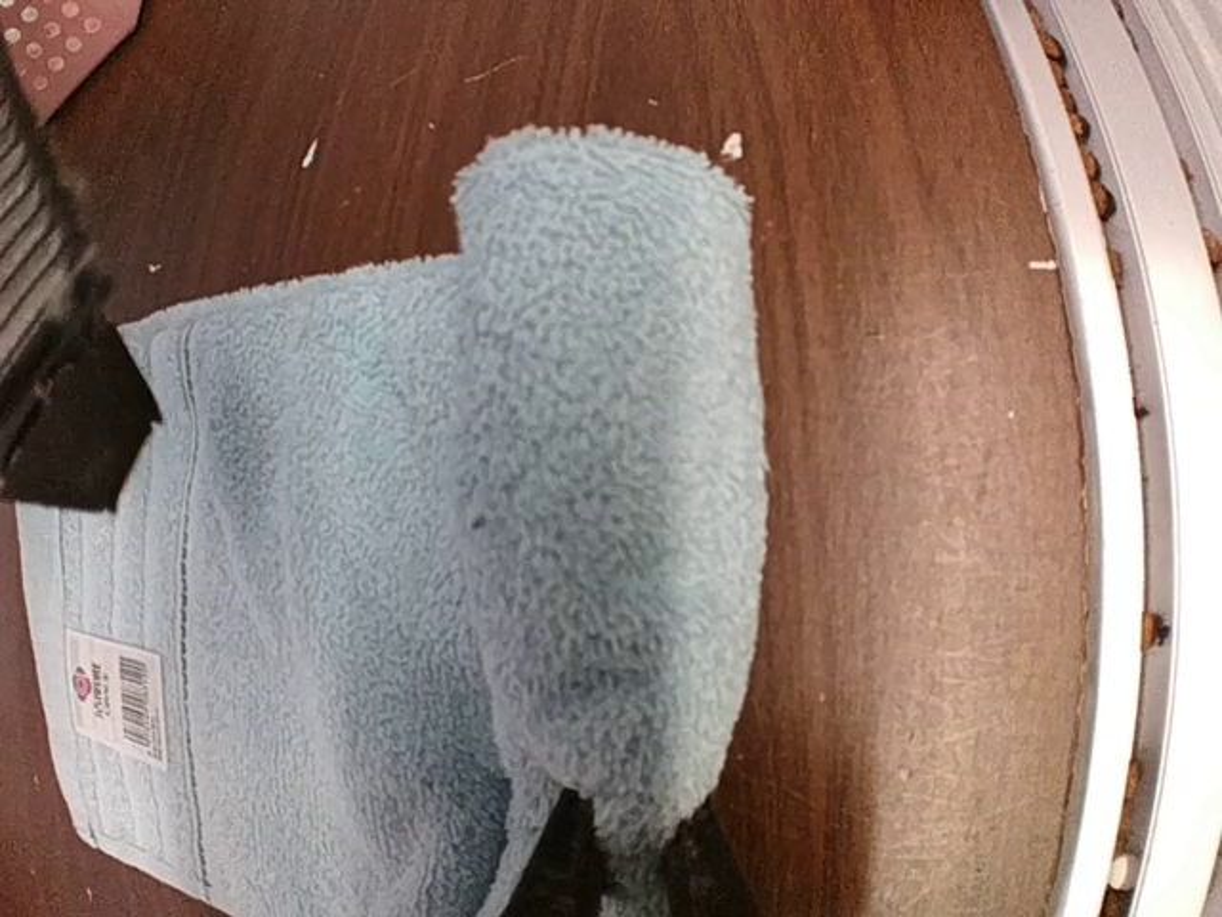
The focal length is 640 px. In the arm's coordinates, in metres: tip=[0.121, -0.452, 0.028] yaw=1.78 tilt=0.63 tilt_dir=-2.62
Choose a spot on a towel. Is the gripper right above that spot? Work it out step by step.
Towel: at (417, 581)
Where the gripper would land: (633, 811)
Offset right in the image: about -0.041 m
Offset up in the image: about 0.036 m
Image right, in the arm's axes = (cos(yaw), sin(yaw)) = (cos(1.78), sin(1.78)) = (-0.208, 0.978)
Image up, in the arm's axes = (-sin(yaw), cos(yaw)) = (-0.978, -0.208)
Move = offset right * image right + offset up * image up = -0.041 * (-0.208, 0.978) + 0.036 * (-0.978, -0.208) = (-0.027, -0.048) m
Goal = tip + move = (0.121, -0.452) + (-0.027, -0.048) = (0.094, -0.500) m
Distance to move = sqrt((-0.027)^2 + (-0.048)^2) = 0.055 m
Lined up (within 0.02 m)? 0.055 >= 0.02, so no
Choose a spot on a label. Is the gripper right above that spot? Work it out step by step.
Label: at (111, 677)
Where the gripper would land: (633, 811)
Offset right in the image: about -0.145 m
Offset up in the image: about 0.004 m
Image right, in the arm's axes = (cos(yaw), sin(yaw)) = (cos(1.78), sin(1.78)) = (-0.208, 0.978)
Image up, in the arm's axes = (-sin(yaw), cos(yaw)) = (-0.978, -0.208)
Move = offset right * image right + offset up * image up = -0.145 * (-0.208, 0.978) + 0.004 * (-0.978, -0.208) = (0.026, -0.143) m
Goal = tip + move = (0.121, -0.452) + (0.026, -0.143) = (0.147, -0.595) m
Distance to move = sqrt(0.026^2 + (-0.143)^2) = 0.145 m
Lined up (within 0.02 m)? 0.145 >= 0.02, so no
